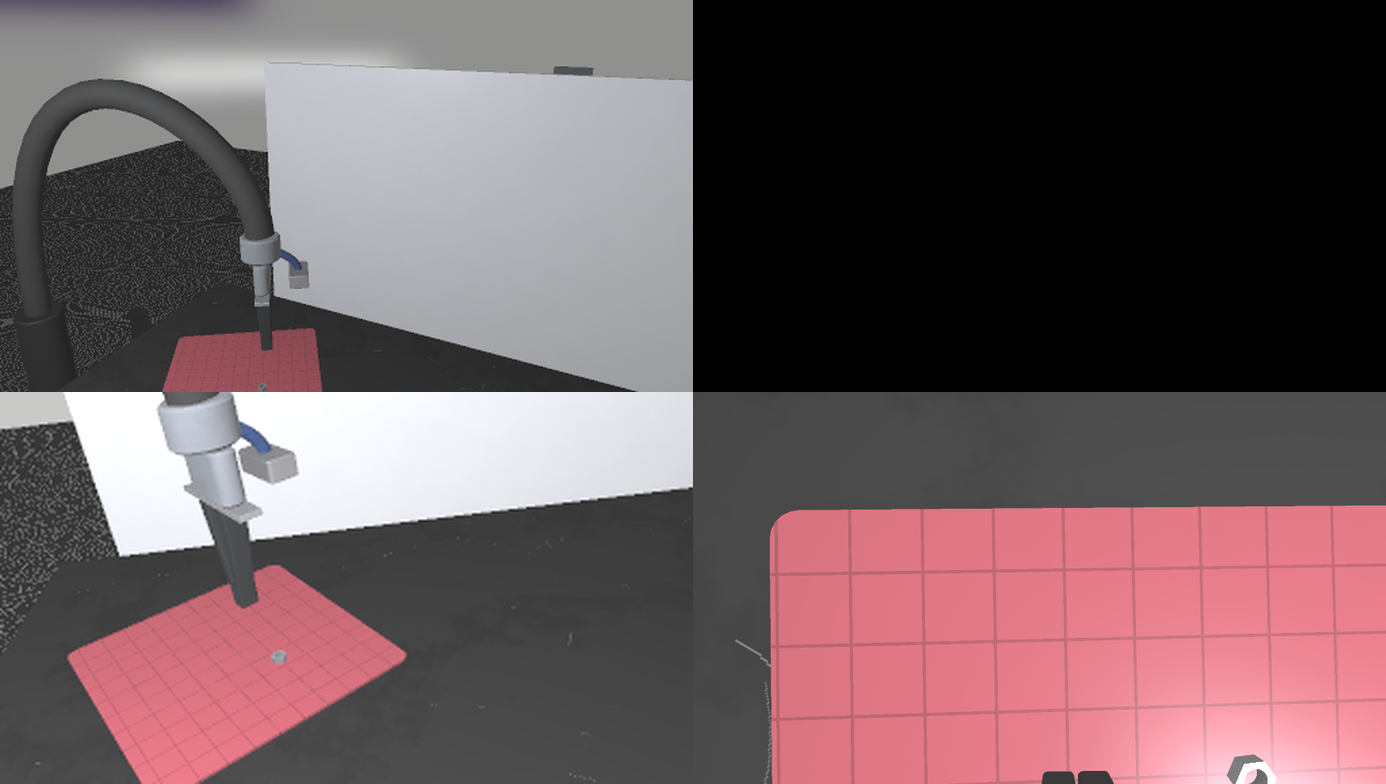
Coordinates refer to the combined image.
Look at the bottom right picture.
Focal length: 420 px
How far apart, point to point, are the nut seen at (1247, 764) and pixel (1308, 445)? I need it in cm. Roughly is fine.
Somewhere around 12cm.
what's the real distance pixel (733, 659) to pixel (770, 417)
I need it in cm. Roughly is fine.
9cm or so.
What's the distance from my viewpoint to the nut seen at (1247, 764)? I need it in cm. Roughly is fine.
Estimated at 15cm.
